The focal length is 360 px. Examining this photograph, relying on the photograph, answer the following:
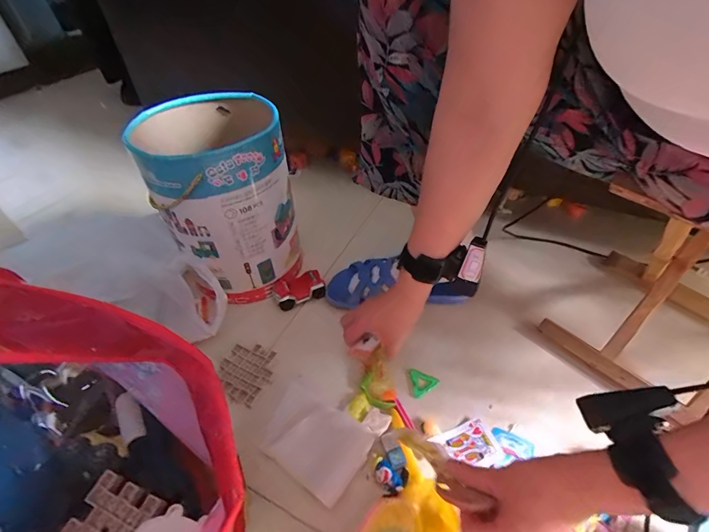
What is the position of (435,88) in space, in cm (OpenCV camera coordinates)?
(8.5, -18.5, 37.4)

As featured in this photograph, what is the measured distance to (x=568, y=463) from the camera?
30.2 centimetres

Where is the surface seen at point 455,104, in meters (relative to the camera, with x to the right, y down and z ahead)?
(0.090, -0.145, 0.321)

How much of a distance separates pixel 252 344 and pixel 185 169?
284 mm

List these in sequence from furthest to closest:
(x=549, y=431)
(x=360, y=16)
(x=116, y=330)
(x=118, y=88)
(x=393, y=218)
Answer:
(x=118, y=88) > (x=393, y=218) > (x=549, y=431) > (x=360, y=16) > (x=116, y=330)

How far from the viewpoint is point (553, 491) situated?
0.30 meters

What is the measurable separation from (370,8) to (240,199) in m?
0.29

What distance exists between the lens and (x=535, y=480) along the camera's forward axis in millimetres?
311

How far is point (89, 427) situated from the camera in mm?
459

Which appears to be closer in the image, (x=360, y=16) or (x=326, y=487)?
(x=360, y=16)

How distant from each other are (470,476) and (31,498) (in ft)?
1.50

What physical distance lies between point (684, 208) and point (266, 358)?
52.9 centimetres

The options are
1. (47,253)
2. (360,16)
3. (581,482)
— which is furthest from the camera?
(47,253)

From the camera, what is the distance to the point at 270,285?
649 millimetres

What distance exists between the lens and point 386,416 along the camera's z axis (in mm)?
490

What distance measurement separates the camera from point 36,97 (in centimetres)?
147.4

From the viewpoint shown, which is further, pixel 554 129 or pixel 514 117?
pixel 554 129

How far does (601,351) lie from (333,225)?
60.8 cm

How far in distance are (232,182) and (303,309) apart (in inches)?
10.05

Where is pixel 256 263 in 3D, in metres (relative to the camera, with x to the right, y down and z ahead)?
(-0.164, -0.004, 0.596)

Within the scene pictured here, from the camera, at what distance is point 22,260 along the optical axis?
538 mm

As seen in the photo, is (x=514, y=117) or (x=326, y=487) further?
(x=326, y=487)

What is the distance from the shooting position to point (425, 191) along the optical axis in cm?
38.0
